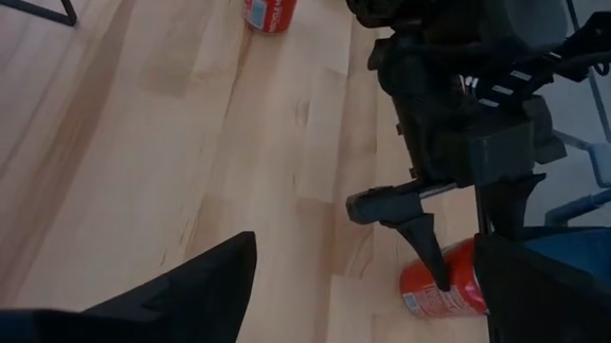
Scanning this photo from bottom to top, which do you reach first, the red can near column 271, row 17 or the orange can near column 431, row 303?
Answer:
The orange can
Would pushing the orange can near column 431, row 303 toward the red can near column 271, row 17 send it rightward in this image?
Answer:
No
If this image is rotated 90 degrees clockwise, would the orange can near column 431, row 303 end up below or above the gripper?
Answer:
Below
